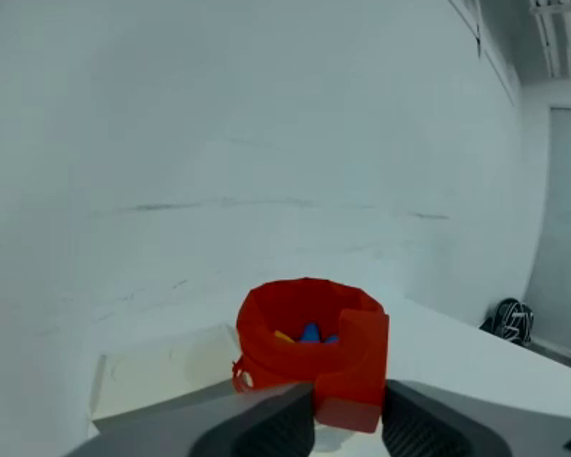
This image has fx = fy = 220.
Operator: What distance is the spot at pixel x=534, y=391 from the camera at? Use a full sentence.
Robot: The spot at pixel x=534, y=391 is at a depth of 6.1 inches.
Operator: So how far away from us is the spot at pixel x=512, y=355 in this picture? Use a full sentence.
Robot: The camera sees the spot at pixel x=512, y=355 at a depth of 10.5 inches.
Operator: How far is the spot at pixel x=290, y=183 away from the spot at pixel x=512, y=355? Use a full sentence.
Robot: distance from the spot at pixel x=290, y=183 to the spot at pixel x=512, y=355 is roughly 25.5 inches
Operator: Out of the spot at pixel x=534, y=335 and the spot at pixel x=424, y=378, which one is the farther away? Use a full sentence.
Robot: Measured from the camera, the farther of the spot at pixel x=534, y=335 and the spot at pixel x=424, y=378 is the spot at pixel x=534, y=335.
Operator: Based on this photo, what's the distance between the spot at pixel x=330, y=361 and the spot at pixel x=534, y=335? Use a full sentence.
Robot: distance from the spot at pixel x=330, y=361 to the spot at pixel x=534, y=335 is roughly 105.3 inches
